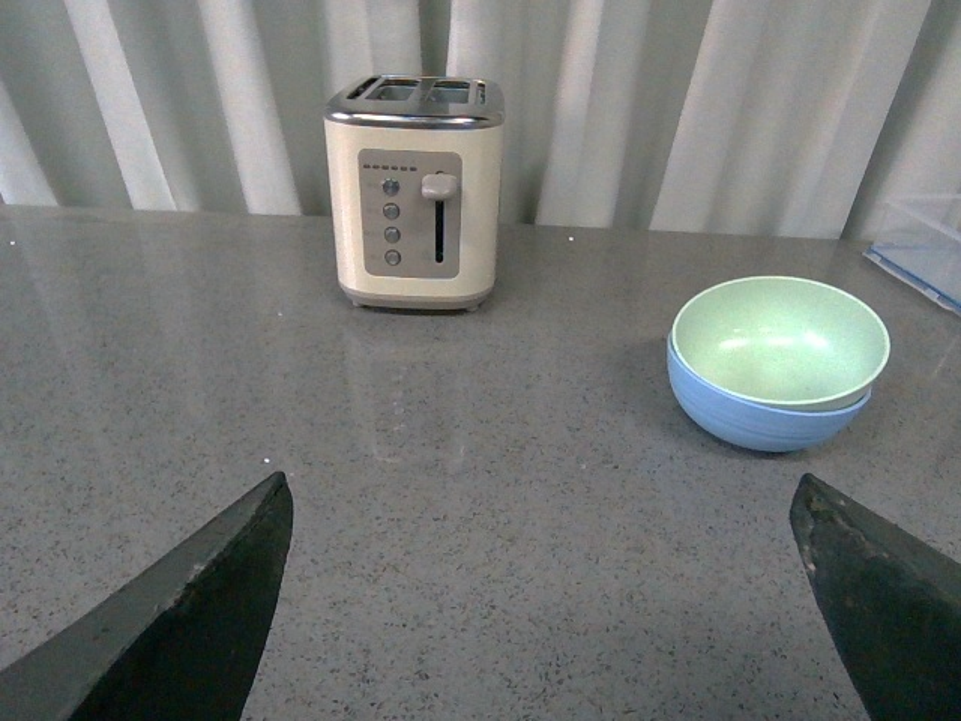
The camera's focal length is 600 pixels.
The green bowl located at (792, 344) is on the left or the right of the end effector? Use a full sentence.
To center on the green bowl located at (792, 344), the arm must translate right.
From the wrist camera, does the blue bowl located at (756, 427) show up left or right of the gripper? Use a full sentence.
In the photo, the blue bowl located at (756, 427) is found to the right of the gripper.
how far do I still have to push forward to be even with the green bowl located at (792, 344)
In cm, please. A rough figure will do. Use a full sentence.
The forward offset of the green bowl located at (792, 344) from the gripper's fingertips along the approach axis is 32 cm.
How far does the arm still need to advance before the fingertips are even with the blue bowl located at (756, 427)? In cm, please. A rough figure will do. Use a full sentence.
In the pointing direction, the distance still to close between the jaws and the blue bowl located at (756, 427) is 23 cm.
